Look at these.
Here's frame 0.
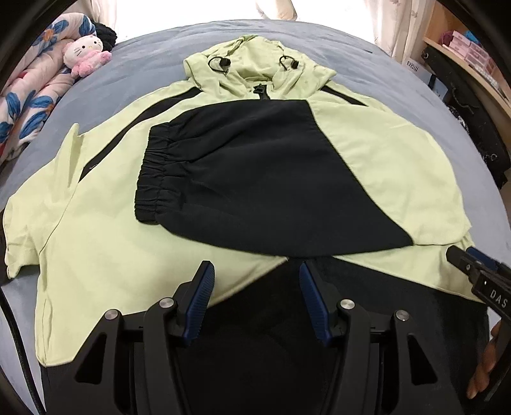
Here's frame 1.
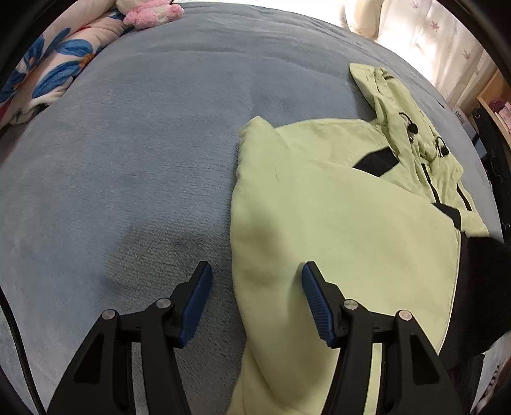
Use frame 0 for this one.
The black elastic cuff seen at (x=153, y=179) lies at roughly sixteen centimetres from the camera.
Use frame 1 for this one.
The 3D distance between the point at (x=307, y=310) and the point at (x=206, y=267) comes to six centimetres.
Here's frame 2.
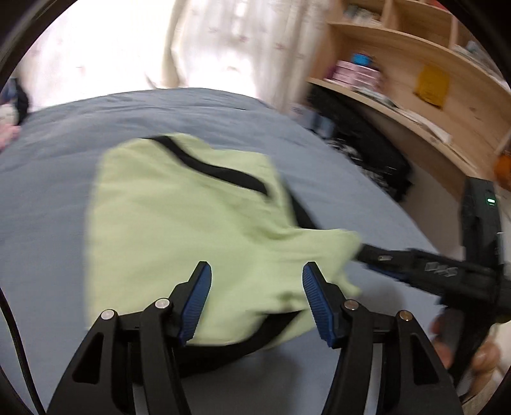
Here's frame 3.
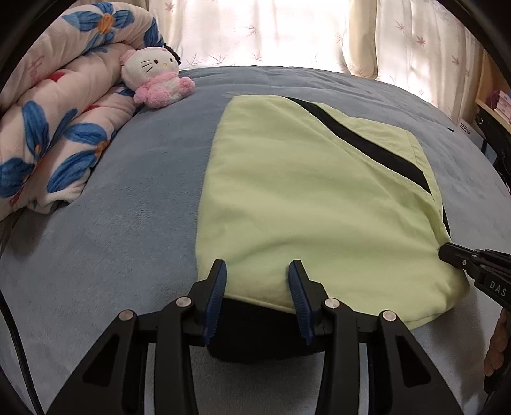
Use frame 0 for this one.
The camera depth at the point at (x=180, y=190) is sixteen centimetres.
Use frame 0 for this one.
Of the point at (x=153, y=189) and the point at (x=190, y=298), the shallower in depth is the point at (x=190, y=298).
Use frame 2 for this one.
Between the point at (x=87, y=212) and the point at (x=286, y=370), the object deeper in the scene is the point at (x=87, y=212).
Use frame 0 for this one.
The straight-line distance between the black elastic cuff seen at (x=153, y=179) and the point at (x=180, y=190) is three centimetres.
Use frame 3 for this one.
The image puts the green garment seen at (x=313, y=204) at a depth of fifteen centimetres.
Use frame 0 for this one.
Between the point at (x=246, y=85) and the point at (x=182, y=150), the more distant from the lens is the point at (x=246, y=85).
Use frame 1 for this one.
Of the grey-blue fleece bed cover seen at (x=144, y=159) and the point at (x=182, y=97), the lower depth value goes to the grey-blue fleece bed cover seen at (x=144, y=159).
